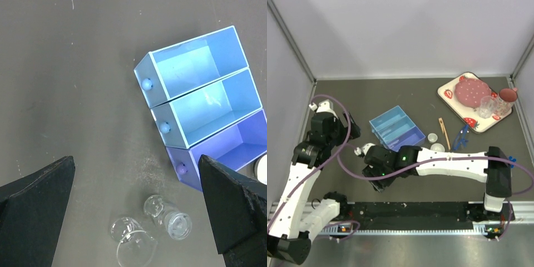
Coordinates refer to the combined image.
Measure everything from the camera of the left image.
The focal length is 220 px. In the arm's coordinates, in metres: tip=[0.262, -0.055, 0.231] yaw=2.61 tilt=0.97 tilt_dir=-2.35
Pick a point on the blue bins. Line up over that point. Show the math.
Blue bins: at (203, 111)
Where the gripper would land: (92, 153)
Offset right in the picture ≈ 0.210 m
Offset up in the picture ≈ 0.077 m
Picture right, in the arm's axes = (cos(yaw), sin(yaw)) = (cos(2.61), sin(2.61)) = (-0.862, 0.507)
Picture up, in the arm's axes = (-sin(yaw), cos(yaw)) = (-0.507, -0.862)
Move = offset right × picture right + offset up × picture up = 0.210 × (-0.862, 0.507) + 0.077 × (-0.507, -0.862) = (-0.220, 0.040) m
Goal = tip + move = (0.262, -0.055) + (-0.220, 0.040) = (0.042, -0.015) m
Length of the move = √((-0.220)² + 0.040²) = 0.224 m
Lined up before moving (within 0.02 m)? 0.224 ≥ 0.02, so no
